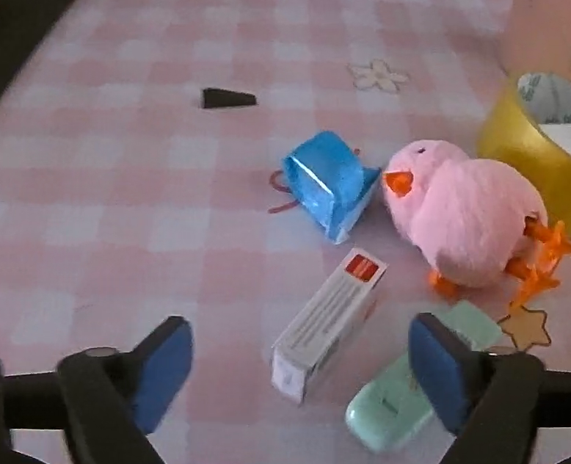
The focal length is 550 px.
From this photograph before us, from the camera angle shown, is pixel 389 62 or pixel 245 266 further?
pixel 389 62

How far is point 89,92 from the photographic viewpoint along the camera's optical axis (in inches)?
12.54

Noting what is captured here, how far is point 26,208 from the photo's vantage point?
255 millimetres

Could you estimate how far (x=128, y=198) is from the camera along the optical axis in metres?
0.261

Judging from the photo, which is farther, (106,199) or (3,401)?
(106,199)

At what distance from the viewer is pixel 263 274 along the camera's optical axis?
23.6 centimetres

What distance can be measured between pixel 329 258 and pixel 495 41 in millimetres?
253

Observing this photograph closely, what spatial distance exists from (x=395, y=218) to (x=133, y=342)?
0.121 m

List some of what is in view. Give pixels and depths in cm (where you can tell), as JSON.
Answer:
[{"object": "mint green case", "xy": [413, 385]}, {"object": "small black wedge", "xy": [227, 99], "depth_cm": 31.0}, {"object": "pink plush chick", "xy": [464, 220], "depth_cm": 20.6}, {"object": "pink checked tablecloth", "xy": [127, 99], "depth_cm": 31.4}, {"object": "yellow tape roll", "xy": [560, 147]}, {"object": "blue foil packet", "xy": [329, 187], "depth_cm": 24.3}]

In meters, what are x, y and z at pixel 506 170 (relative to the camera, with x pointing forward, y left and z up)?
(0.212, -0.091, 0.024)

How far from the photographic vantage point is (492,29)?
0.395 metres

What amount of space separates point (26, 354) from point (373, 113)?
0.739ft

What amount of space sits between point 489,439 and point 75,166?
0.256m

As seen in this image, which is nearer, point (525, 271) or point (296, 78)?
point (525, 271)

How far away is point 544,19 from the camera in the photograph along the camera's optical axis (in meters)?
0.301

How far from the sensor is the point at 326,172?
0.248 metres

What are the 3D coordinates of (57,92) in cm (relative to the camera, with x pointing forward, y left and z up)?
(31.8, 14.5, 8.6)

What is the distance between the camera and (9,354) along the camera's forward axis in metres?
0.203
